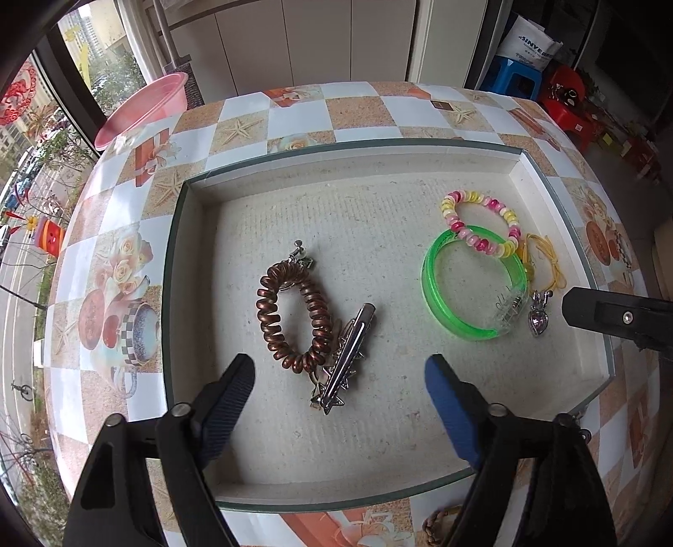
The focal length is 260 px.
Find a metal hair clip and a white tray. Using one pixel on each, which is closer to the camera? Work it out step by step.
Metal hair clip: at (351, 338), depth ≈ 14.0 cm
White tray: at (361, 204), depth ≈ 18.0 cm
Depths: 14.0 < 18.0
Closer to the camera: metal hair clip
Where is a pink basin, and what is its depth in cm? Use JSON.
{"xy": [162, 97], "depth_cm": 47.7}
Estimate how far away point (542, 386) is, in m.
0.133
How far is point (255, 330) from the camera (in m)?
0.151
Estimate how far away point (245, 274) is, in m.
0.163
